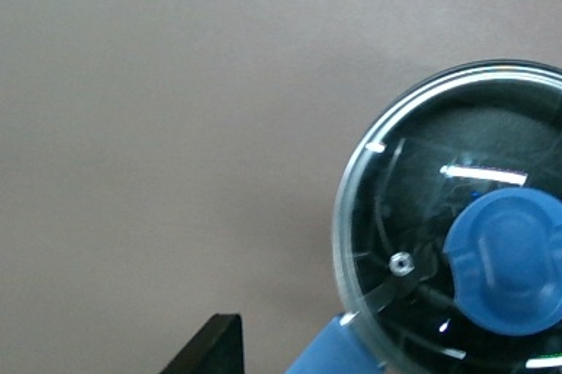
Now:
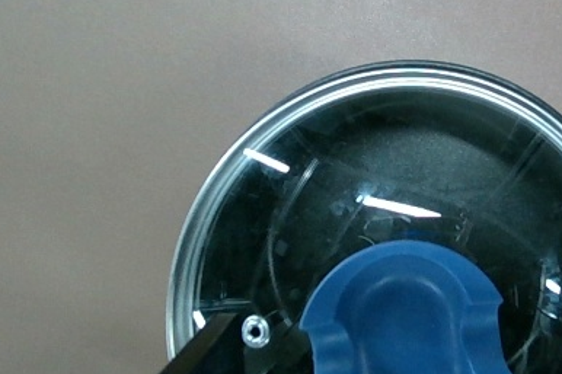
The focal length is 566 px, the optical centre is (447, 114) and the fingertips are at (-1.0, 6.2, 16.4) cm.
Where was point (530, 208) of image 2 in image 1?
out of view
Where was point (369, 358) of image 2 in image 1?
[491, 267]
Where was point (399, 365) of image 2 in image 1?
[512, 269]
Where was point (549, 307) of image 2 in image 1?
out of view
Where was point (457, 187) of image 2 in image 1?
[524, 150]
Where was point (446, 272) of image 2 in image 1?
[537, 205]
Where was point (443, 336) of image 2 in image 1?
[539, 248]
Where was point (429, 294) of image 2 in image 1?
[528, 220]
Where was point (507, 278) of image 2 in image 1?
out of view
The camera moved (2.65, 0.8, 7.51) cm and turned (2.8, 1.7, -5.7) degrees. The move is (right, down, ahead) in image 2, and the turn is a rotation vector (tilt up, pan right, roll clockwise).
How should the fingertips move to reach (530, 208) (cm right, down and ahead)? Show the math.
Same point in image 1: out of view, so can't triangulate
Estimated depth ≈ 21.1 cm
Right of the camera = (x - centre x) · depth / focal length = (530 - 447) · 21.1 / 566 = 3.1 cm
Down from the camera = (y - centre y) · depth / focal length = (208 - 114) · 21.1 / 566 = 3.5 cm
From the fingertips = (right, down, depth) - fingertips = (3.1, 3.5, 21.1) - (-1.0, 6.2, 16.4) = (4.1, -2.7, 4.7) cm
Is that point where the fingertips would close? no
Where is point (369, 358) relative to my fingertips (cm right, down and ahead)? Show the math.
Same point in image 1: (491, 267)
Lens distortion: small
With the camera's turn undone = (491, 267) rotated by (-2.8, -1.7, 5.7) degrees = (458, 300)
Disparity in x = 458 - 369 = 89 px
Pixels from centre = 458 - 447 = 11 px
Depth = (focal length · move right - pixels from centre · move ahead) / disparity = (566 · 2.65 - 11 · 7.51) / 89 = (1499.9 - 82.61) / 89 = 1417.29 / 89 = 15.9 cm
Right of the camera = (x - centre x) · depth / focal length = (369 - 447) · 15.9 / 566 = -2.2 cm
Down from the camera = (y - centre y) · depth / focal length = (358 - 114) · 15.9 / 566 = 6.9 cm
From the fingertips = (right, down, depth) - fingertips = (-2.2, 6.9, 15.9) - (-1.0, 6.2, 16.4) = (-1.2, 0.7, -0.5) cm
Is that point where the fingertips would close? yes
